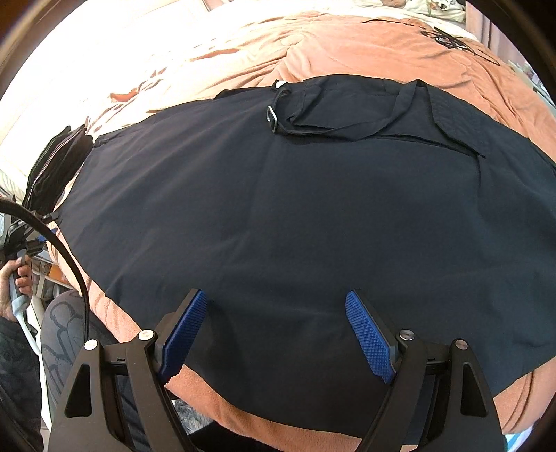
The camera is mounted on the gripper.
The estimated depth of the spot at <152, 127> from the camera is 27 centimetres.
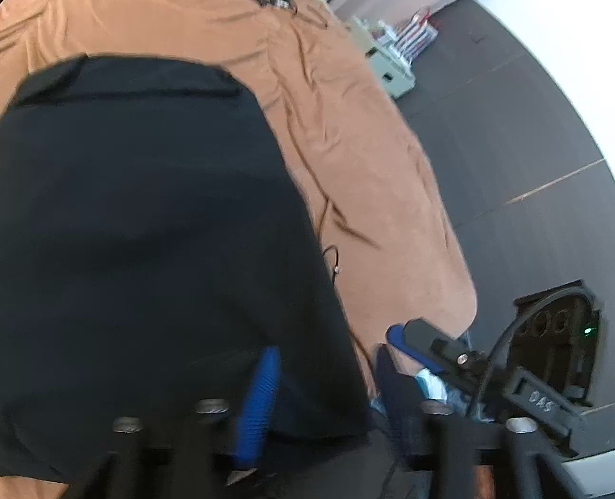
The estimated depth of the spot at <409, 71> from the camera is 137 centimetres.
